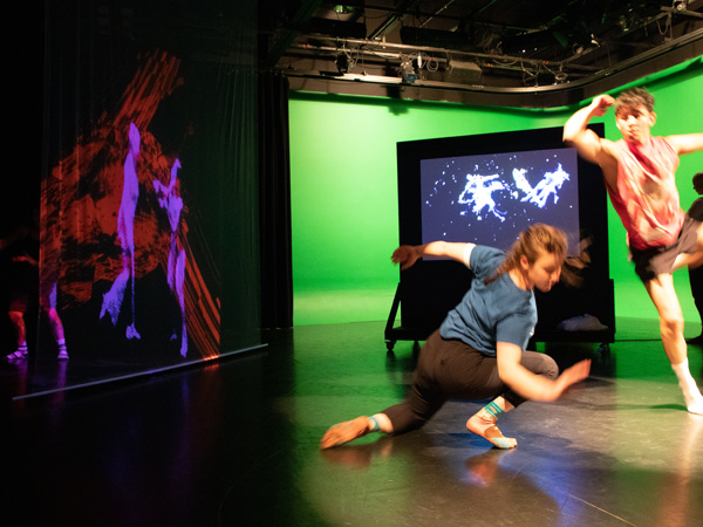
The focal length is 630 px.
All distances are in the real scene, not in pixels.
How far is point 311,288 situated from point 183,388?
5.25m

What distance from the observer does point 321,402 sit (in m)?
3.74

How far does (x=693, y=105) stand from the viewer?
8.55m

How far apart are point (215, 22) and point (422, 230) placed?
9.00 feet

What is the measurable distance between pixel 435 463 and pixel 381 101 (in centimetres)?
819

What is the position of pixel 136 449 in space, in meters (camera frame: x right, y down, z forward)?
(-0.94, 0.81, 2.78)

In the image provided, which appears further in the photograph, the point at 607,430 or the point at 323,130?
the point at 323,130

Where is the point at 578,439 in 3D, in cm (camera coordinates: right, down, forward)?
(102, 79, 277)

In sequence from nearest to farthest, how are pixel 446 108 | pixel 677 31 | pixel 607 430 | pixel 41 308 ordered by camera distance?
pixel 607 430 → pixel 41 308 → pixel 677 31 → pixel 446 108

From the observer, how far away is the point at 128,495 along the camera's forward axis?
2.17 m

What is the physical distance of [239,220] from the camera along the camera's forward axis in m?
5.93

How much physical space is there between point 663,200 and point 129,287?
11.4 ft

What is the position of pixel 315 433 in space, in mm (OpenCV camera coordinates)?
(-170, 815, 3009)

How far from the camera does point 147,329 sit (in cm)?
472

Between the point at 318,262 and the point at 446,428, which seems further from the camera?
the point at 318,262

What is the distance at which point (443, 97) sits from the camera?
404 inches

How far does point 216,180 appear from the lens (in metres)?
5.56

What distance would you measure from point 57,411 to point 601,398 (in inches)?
124

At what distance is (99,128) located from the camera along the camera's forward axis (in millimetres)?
4222

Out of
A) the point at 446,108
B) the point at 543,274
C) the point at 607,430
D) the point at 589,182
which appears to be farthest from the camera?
the point at 446,108

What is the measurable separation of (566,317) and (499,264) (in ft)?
12.4

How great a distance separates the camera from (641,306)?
9.73m
